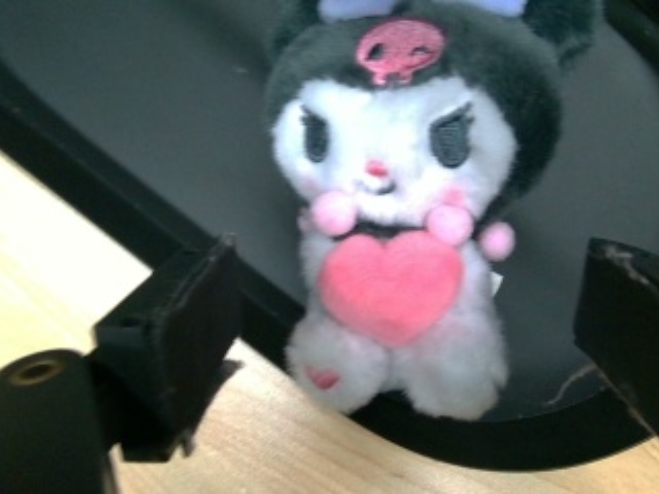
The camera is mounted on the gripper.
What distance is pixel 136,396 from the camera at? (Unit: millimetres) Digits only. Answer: 69
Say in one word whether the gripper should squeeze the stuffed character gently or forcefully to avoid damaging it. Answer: Gently
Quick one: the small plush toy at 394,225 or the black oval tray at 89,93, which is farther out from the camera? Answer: black oval tray
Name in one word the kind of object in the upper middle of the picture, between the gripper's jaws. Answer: Plush
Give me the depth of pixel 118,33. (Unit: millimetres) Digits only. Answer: 151
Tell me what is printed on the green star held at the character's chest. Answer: It's a plain pink heart, not a green star.
